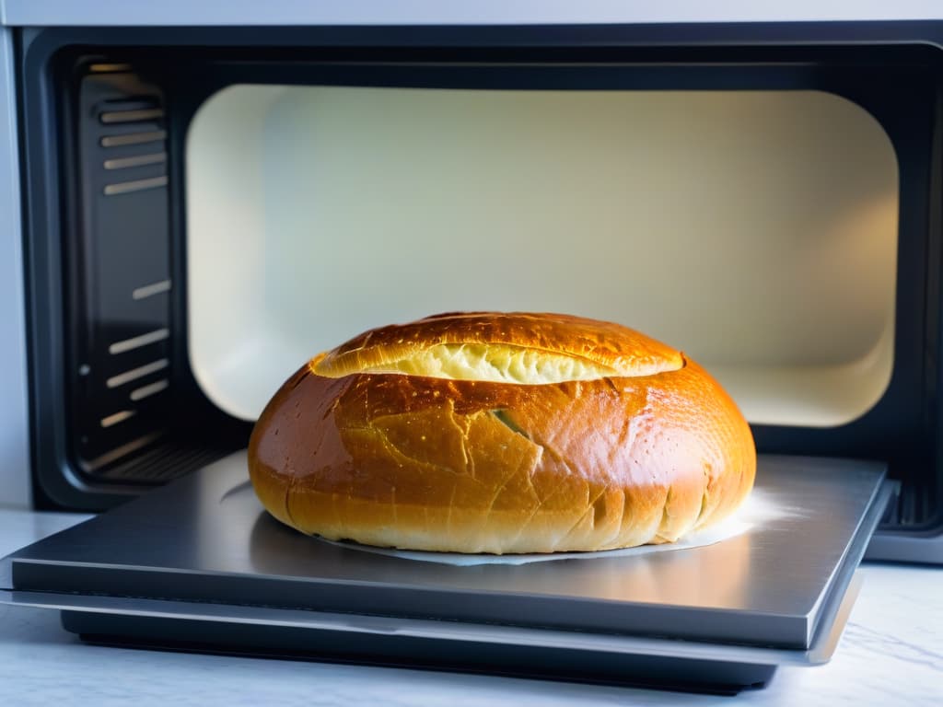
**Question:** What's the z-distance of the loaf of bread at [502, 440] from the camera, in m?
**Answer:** Somewhere near 0.962 m.

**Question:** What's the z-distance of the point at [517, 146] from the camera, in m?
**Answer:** Somewhere near 1.331 m.

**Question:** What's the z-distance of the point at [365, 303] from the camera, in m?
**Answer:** Somewhere near 1.385 m.

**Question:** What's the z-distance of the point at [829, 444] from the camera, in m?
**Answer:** Somewhere near 1.182 m.

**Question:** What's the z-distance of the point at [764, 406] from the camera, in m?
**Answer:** Somewhere near 1.225 m.

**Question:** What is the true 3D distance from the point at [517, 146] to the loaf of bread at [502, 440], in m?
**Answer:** Around 0.413 m, point to point.

